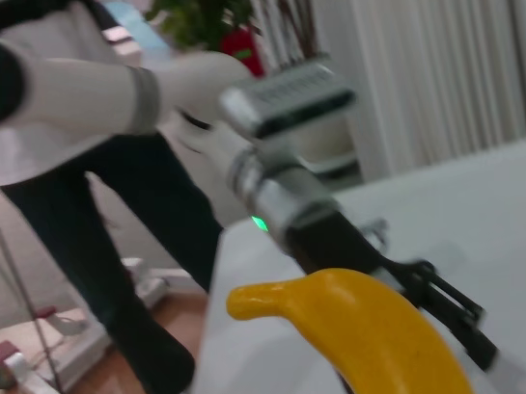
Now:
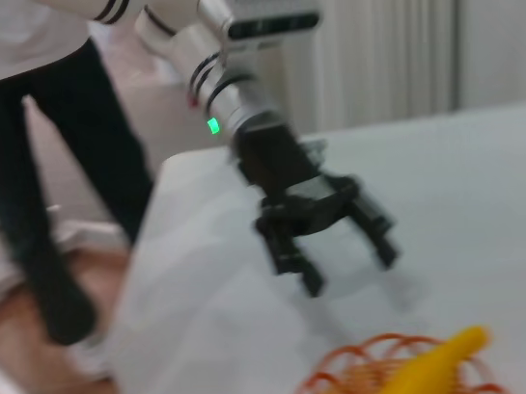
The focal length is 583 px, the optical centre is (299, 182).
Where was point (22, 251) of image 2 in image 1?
[110, 319]
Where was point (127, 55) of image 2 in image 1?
hidden
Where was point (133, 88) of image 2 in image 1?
hidden
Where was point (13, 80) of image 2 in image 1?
[74, 159]
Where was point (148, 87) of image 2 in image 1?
hidden
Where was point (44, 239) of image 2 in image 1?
[129, 303]
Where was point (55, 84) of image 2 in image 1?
[113, 155]
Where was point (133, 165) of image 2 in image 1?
[200, 218]
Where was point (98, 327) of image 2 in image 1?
[194, 378]
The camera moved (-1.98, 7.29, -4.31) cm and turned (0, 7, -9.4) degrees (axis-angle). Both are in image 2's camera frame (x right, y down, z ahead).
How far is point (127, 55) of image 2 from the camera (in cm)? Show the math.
Match in image 1: hidden, so can't triangulate
Estimated depth ~ 422.3 cm
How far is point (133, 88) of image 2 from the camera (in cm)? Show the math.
Match in image 1: hidden, so can't triangulate
Estimated depth ~ 384.3 cm
